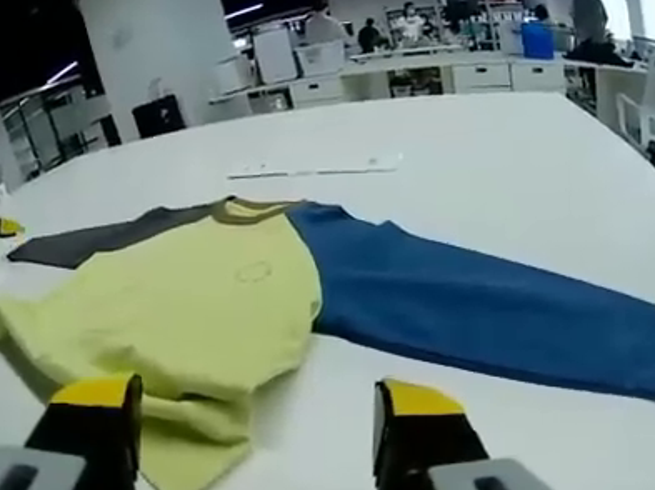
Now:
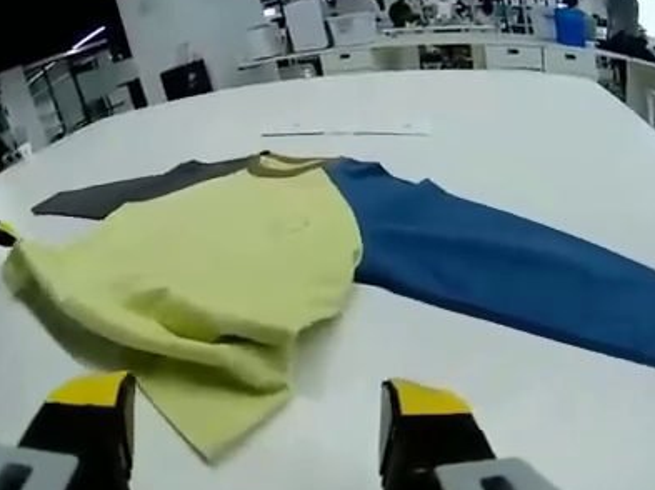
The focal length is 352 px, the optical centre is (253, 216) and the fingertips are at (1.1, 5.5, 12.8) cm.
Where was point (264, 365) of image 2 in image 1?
[224, 420]
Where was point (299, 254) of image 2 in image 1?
[260, 305]
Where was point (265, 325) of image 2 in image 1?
[222, 383]
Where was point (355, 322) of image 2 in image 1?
[314, 374]
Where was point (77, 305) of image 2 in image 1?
[50, 364]
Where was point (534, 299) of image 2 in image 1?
[496, 339]
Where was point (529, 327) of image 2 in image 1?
[490, 369]
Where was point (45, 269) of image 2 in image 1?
[19, 324]
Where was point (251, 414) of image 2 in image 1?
[215, 465]
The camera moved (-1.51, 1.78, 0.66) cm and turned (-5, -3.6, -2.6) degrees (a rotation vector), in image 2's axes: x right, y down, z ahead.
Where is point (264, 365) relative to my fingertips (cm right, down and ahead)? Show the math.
Match in image 1: (224, 420)
Lens distortion: too large to triangulate
Depth: about 17.4 cm
Right of the camera: about 0.6 cm
Down from the camera: about 7.9 cm
Offset = (right, down, depth) - fingertips = (0.6, 7.9, 17.4) - (1.1, 5.5, 12.8) = (-0.5, 2.4, 4.6) cm
Between the fingers? no
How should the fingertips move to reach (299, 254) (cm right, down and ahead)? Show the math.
Match in image 1: (260, 305)
Lens distortion: small
Without the rotation = (260, 305) rotated by (5, 3.6, 2.6) degrees = (279, 274)
Shift in x = 279 - 299 = -20 px
Pixels from centre = 279 - 253 = 26 px
Depth = (focal length * move right - pixels from centre * move ahead) / shift = (352 * (-1.51) - 26 * 0.66) / (-20) = (-531.52 - 17.16) / (-20) = -548.68 / (-20) = 27.4 cm
Right of the camera = (x - centre x) * depth / focal length = (299 - 253) * 27.4 / 352 = 3.6 cm
Down from the camera = (y - centre y) * depth / focal length = (254 - 216) * 27.4 / 352 = 3.0 cm
Offset = (right, down, depth) - fingertips = (3.6, 3.0, 27.4) - (1.1, 5.5, 12.8) = (2.5, -2.5, 14.6) cm
Between the fingers? no
